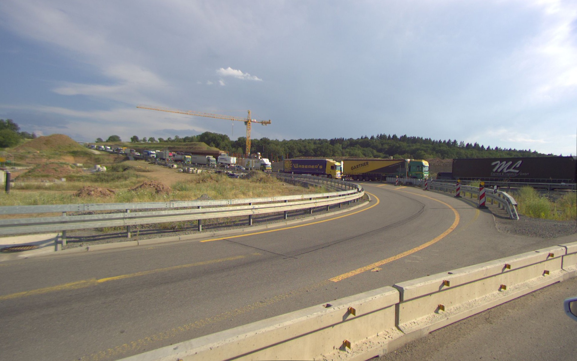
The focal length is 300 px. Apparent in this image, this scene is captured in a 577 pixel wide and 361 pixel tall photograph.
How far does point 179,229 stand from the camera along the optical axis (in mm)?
8676

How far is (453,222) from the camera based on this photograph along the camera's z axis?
1079 cm

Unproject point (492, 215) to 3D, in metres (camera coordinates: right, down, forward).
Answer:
(8.88, 1.41, 13.04)

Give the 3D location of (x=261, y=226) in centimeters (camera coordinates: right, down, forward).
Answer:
(-98, 139, 982)

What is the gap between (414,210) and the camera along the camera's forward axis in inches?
586

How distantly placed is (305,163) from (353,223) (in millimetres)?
58250

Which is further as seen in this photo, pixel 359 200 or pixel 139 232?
pixel 359 200

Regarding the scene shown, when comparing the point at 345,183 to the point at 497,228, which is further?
the point at 345,183

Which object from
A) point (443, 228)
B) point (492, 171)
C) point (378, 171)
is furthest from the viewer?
point (378, 171)

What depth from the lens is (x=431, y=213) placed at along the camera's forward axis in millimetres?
13569

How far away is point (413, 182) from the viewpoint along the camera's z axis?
4297 centimetres

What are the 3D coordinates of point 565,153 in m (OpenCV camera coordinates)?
(33.34, -3.37, 35.95)

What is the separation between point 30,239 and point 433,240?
10310mm

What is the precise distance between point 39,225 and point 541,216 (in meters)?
18.0

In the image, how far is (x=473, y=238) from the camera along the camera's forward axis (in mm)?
7906

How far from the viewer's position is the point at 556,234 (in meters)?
8.56

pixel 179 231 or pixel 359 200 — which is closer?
pixel 179 231

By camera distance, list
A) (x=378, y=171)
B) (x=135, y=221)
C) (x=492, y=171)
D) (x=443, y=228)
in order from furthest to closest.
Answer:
1. (x=378, y=171)
2. (x=492, y=171)
3. (x=443, y=228)
4. (x=135, y=221)

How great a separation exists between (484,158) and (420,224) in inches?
1561

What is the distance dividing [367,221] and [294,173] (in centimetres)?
4981

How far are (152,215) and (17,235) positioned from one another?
3355 millimetres

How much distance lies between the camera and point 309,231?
8.92 meters

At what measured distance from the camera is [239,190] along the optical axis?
89.2 ft
